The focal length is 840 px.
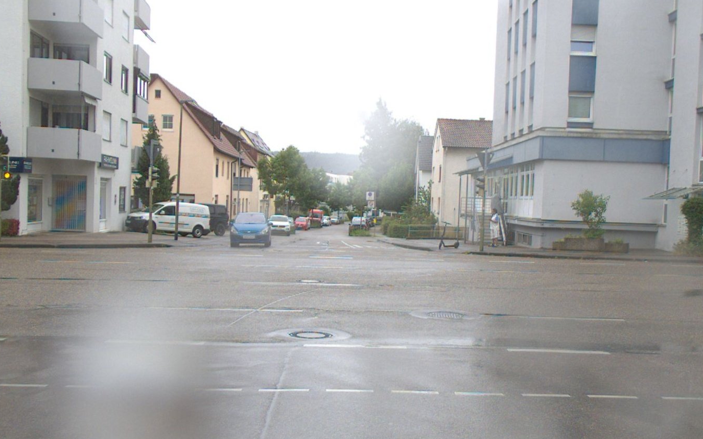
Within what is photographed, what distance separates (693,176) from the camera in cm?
3380

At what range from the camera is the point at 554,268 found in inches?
1005

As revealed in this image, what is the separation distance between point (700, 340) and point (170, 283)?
39.0 feet

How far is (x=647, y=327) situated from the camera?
1457 centimetres

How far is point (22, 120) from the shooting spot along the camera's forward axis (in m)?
34.9

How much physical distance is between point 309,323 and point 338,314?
4.29 ft

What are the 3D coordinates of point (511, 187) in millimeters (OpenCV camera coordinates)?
(8721, -1686, 46085)

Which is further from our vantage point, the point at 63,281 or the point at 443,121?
the point at 443,121

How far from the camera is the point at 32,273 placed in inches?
859

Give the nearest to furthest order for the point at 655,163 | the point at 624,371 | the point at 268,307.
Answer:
the point at 624,371 → the point at 268,307 → the point at 655,163

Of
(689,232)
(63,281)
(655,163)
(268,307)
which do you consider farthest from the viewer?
(655,163)

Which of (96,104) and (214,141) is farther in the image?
(214,141)

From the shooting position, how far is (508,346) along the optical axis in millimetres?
12442

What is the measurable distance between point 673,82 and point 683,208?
7.15 meters

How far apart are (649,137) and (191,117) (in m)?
38.5

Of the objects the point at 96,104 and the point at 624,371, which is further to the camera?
the point at 96,104

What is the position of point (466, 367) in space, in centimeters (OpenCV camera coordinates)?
(145, 178, 1058)

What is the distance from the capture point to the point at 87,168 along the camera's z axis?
39471 millimetres

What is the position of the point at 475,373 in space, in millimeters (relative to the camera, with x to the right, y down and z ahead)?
(1491, 1769, 10134)

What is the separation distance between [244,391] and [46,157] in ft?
97.0

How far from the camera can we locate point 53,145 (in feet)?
117

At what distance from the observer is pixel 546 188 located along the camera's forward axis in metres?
37.5

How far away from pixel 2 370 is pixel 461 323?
7767mm
